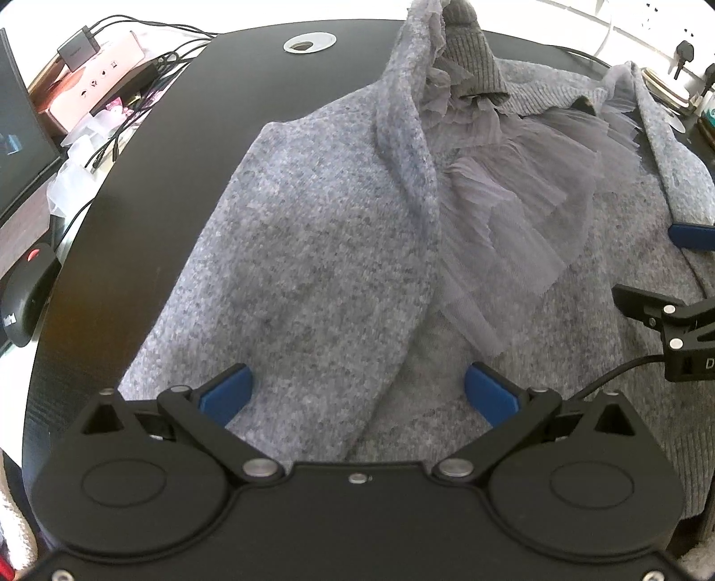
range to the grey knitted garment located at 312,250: 16.0 cm.
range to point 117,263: 17.6 cm.
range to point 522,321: 14.6 cm.
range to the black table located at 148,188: 20.2 cm.
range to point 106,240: 18.6 cm.
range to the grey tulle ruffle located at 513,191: 17.1 cm.
